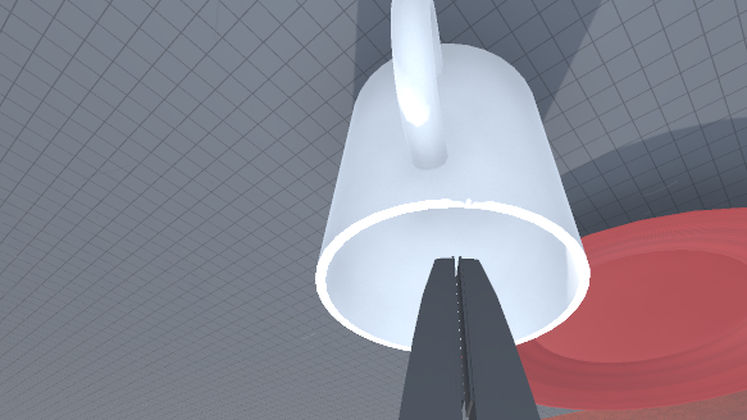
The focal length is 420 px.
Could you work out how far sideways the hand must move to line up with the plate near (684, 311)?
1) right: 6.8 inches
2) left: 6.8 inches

1

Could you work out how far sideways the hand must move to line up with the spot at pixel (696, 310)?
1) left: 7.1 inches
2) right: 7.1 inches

2

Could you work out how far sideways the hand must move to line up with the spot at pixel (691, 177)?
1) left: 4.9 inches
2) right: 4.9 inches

2

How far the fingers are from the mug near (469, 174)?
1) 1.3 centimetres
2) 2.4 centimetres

2

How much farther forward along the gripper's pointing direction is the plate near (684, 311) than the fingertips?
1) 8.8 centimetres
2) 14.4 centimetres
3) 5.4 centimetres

1

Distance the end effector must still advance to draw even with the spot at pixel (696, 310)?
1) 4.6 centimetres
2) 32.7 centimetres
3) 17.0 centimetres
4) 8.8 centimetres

4

